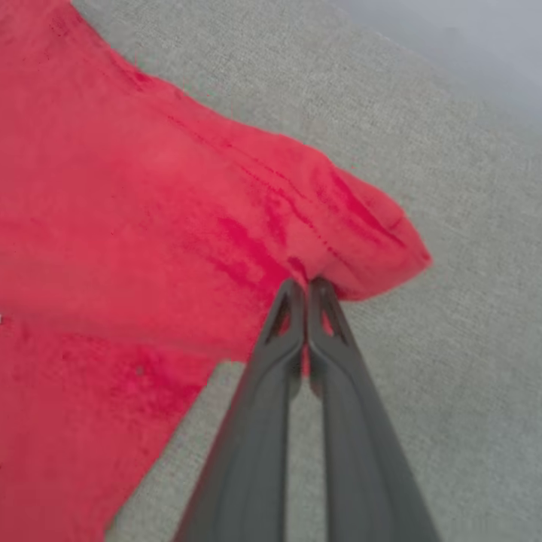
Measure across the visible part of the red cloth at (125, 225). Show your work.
True size ≈ 21.8 cm
Endpoints: (125, 62), (125, 497)
Size in the image = 497 - 62 = 435 px
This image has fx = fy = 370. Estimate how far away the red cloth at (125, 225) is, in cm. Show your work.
Depth = focal length × true size / size in the image = 370 × 21.8 / 435 = 18.5 cm
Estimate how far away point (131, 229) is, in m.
0.18
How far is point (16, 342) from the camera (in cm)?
16.9
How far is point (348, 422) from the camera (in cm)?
6.5
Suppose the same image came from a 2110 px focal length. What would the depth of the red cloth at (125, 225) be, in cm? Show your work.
Depth = focal length × true size / size in the image = 2110 × 21.8 / 435 = 105.7 cm
